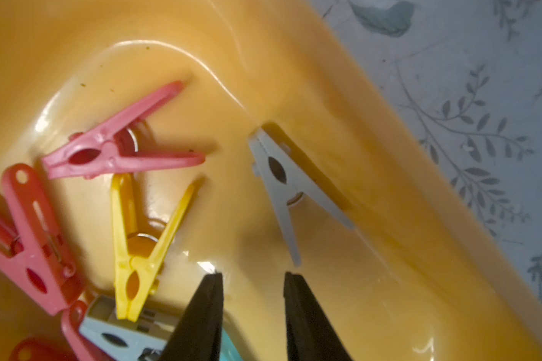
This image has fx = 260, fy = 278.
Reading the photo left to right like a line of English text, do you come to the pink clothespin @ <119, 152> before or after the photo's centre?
before

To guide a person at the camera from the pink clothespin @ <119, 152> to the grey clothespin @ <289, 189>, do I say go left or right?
right

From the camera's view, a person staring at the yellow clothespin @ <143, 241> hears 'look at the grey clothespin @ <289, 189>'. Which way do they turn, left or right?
right

